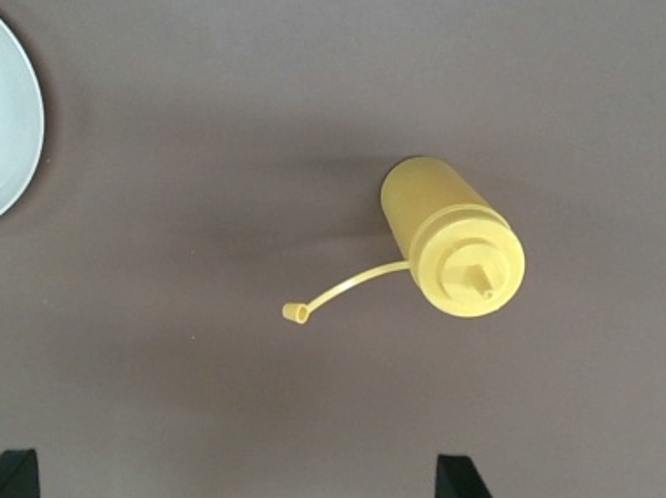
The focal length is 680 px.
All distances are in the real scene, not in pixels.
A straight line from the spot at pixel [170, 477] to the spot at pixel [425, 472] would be 23.6 cm long.
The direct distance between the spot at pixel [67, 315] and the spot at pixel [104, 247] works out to 7.2 cm.
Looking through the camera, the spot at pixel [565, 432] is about 63.1 cm away.
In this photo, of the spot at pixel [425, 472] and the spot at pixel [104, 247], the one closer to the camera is the spot at pixel [104, 247].
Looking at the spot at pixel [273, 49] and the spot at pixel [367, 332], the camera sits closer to the spot at pixel [273, 49].
